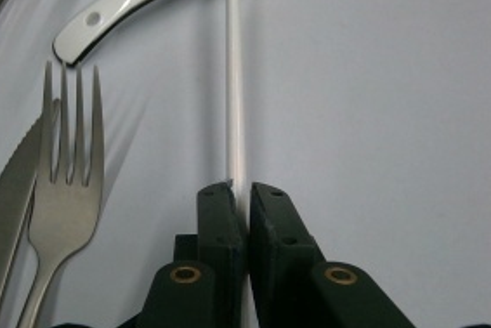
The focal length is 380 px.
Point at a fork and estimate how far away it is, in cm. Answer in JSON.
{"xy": [66, 195], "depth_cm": 13.2}
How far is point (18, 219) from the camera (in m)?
0.127
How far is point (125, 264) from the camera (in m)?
0.124
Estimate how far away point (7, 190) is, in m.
0.132
